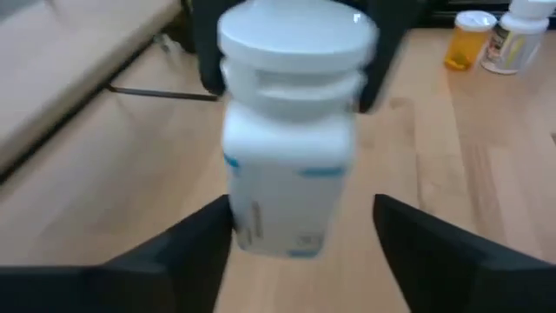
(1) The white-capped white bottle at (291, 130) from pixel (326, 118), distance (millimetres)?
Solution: Around 9 mm
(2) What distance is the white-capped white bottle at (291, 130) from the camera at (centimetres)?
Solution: Around 7 cm
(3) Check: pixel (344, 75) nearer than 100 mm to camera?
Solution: Yes
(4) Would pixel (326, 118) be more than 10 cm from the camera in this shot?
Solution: No
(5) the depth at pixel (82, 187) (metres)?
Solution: Around 0.33 m
